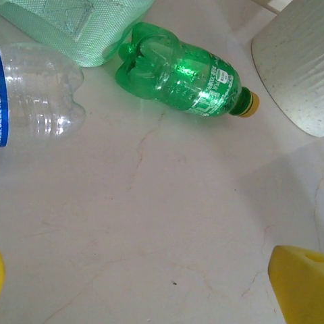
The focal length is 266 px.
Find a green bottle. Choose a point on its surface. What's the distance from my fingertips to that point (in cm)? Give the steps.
Where the fingertips would meet: pixel (135, 260), depth ≈ 9.4 cm
Green bottle: pixel (185, 71), depth ≈ 22.4 cm
Forward = object depth - fingertip depth = 22.4 - 9.4 = 13.0 cm
Right of the fingertips ≈ 4.4 cm
Down from the fingertips ≈ -11.1 cm
Distance = √(forward² + right² + down²) = √(13.0² + 4.4² + (-11.1)²) = 17.7 cm
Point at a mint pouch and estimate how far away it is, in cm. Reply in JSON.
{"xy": [71, 28], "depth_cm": 19.8}
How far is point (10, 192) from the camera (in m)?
0.165
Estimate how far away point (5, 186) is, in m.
0.164
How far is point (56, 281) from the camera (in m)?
0.159
